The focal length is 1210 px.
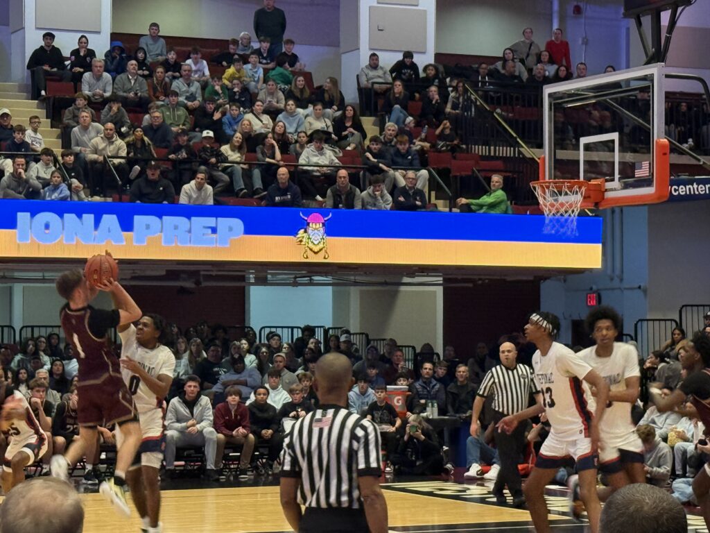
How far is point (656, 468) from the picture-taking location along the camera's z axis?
14.4 meters

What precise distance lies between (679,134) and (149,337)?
52.1 feet

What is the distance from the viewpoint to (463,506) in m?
13.4

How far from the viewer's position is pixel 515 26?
30297 millimetres

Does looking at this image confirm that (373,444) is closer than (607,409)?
Yes

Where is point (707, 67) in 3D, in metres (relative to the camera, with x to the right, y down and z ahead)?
(7.89, -4.44, 27.17)

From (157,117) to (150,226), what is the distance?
305 cm

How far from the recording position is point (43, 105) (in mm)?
21531

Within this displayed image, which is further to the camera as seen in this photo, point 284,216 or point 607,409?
point 284,216

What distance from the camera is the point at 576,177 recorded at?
48.0 ft

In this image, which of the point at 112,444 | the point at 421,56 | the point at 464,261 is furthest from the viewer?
the point at 421,56

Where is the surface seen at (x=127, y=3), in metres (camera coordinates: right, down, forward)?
(-5.21, -6.01, 27.81)

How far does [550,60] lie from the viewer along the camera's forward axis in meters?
26.6

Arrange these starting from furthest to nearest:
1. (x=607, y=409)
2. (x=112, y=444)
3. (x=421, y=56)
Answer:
(x=421, y=56) > (x=112, y=444) > (x=607, y=409)

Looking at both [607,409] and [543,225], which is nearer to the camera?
[607,409]

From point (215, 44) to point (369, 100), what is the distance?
19.7 ft

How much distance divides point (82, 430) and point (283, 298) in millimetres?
17119

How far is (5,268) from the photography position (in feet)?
60.1

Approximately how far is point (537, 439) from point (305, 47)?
1502cm

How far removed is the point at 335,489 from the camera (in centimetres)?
571

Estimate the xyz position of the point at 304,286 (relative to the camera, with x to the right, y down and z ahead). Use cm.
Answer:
(-109, 44, 2642)

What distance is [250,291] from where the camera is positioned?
26094 millimetres

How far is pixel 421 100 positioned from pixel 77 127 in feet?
22.6
